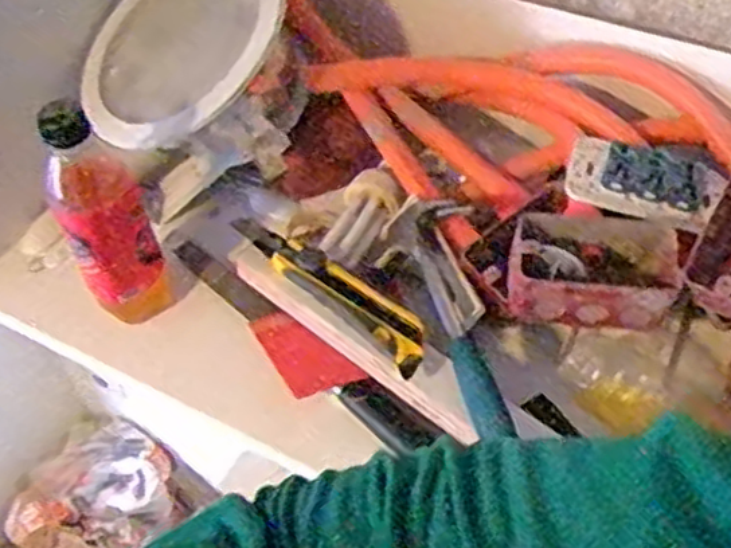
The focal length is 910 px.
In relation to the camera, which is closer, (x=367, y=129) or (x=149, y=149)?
(x=149, y=149)

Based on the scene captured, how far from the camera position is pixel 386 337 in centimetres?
59.3

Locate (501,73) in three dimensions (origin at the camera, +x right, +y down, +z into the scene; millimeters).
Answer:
(107, -158, 712)

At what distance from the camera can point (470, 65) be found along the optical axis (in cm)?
70.6

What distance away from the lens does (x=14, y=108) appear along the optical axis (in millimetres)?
666

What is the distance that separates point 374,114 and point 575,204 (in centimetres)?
18.7

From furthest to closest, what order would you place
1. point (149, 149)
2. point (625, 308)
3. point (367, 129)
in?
point (367, 129), point (149, 149), point (625, 308)

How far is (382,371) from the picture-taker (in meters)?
0.596

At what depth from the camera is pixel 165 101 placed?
2.409 feet

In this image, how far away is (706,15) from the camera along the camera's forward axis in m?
0.228

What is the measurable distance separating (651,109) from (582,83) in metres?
0.056

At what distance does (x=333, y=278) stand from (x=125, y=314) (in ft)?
0.535

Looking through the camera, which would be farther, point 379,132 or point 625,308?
point 379,132

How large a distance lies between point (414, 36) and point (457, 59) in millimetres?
40

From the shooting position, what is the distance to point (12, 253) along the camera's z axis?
74.8 cm

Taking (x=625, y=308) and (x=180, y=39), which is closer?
(x=625, y=308)

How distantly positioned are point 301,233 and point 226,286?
0.073 metres

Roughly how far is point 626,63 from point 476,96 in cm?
11.7

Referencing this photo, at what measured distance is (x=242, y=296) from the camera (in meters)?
0.723

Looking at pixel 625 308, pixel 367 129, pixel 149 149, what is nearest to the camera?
pixel 625 308

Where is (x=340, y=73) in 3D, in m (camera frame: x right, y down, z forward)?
(-0.019, -0.152, 0.690)

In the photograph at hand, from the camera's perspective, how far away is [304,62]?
0.682 meters

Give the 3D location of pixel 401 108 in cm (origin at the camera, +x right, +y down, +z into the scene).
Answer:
(2.8, -13.1, 71.6)
